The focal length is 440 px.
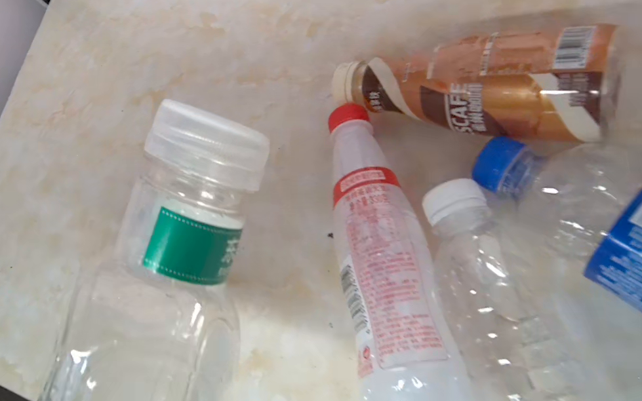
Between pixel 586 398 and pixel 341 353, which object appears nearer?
pixel 586 398

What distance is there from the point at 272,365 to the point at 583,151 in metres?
0.221

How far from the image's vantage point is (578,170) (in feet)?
0.835

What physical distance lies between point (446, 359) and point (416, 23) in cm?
24.4

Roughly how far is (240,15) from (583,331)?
0.370 meters

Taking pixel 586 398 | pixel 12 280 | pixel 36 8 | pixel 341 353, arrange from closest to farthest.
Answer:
pixel 586 398, pixel 341 353, pixel 12 280, pixel 36 8

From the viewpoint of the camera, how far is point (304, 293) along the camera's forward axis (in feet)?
1.062

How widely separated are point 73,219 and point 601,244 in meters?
0.439

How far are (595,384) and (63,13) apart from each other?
695 millimetres

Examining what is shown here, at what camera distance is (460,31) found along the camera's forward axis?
0.351 m

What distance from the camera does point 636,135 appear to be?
292 millimetres

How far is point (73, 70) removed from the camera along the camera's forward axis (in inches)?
20.64

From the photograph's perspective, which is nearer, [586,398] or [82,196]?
[586,398]

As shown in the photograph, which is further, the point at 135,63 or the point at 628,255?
the point at 135,63

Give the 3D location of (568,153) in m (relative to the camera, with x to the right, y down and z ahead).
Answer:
(0.125, -0.024, 0.263)

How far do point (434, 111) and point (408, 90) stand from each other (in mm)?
21

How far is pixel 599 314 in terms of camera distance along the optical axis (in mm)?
269

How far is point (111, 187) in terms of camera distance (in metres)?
0.428

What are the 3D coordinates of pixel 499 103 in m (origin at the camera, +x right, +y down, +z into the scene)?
(0.095, -0.051, 0.270)

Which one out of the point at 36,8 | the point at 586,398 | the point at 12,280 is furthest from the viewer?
the point at 36,8

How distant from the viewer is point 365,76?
0.325 meters

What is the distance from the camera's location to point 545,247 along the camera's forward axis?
0.287 m

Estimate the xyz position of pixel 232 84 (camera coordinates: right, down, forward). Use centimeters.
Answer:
(-8.8, -10.6, 41.6)
